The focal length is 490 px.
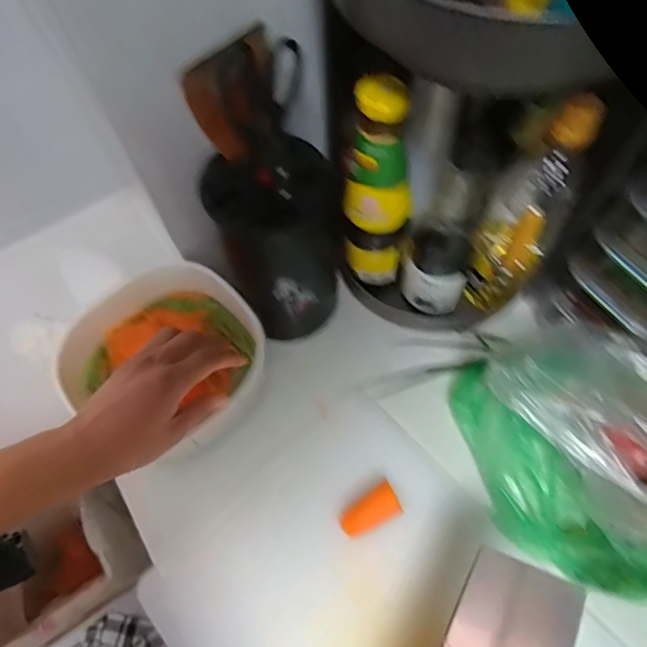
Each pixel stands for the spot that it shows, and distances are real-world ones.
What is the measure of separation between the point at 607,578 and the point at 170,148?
0.734 m

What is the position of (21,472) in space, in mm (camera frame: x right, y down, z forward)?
(-211, 104, 339)

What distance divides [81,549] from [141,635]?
563 mm

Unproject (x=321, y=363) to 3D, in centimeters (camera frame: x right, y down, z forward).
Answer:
(-0.2, 4.9, 59.8)

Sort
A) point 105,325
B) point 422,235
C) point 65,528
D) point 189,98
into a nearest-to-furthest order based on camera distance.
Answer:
1. point 189,98
2. point 422,235
3. point 105,325
4. point 65,528

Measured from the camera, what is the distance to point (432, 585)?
484 millimetres

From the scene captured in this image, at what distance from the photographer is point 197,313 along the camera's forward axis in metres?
0.574

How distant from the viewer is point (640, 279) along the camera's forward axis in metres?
0.454

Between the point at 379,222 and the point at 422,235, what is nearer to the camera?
the point at 379,222

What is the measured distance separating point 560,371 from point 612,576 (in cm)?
19.8

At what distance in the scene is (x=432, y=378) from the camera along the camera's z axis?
58.2cm

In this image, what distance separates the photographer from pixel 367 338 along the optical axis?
60.4 cm

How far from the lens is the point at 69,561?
0.750m

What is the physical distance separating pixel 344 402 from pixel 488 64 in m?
0.386

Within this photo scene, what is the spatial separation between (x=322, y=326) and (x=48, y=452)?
0.343m

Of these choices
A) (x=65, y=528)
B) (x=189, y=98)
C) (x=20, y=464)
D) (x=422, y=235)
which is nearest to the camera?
(x=20, y=464)

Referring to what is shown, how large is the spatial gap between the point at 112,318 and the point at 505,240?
0.436 metres

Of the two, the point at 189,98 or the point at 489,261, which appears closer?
the point at 189,98

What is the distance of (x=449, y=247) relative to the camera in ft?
1.629

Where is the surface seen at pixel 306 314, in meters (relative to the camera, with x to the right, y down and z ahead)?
(-0.021, -0.011, 0.611)

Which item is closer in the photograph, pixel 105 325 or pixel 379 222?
pixel 379 222

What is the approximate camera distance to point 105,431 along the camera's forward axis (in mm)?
366

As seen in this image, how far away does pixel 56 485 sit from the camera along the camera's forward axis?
1.149 ft
